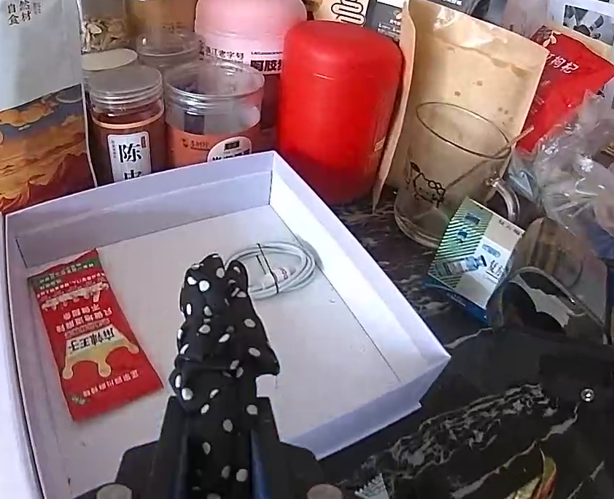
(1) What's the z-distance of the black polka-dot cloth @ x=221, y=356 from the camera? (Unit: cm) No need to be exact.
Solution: 11 centimeters
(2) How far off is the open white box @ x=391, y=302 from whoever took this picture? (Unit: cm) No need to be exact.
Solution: 28 centimeters
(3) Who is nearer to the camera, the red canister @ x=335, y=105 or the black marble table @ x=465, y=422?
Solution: The black marble table
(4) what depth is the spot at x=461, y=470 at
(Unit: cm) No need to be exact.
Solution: 25 centimeters
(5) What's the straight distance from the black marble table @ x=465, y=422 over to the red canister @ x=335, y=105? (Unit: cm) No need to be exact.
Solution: 26 centimeters
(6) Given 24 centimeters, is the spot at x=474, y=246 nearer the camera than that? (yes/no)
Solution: No
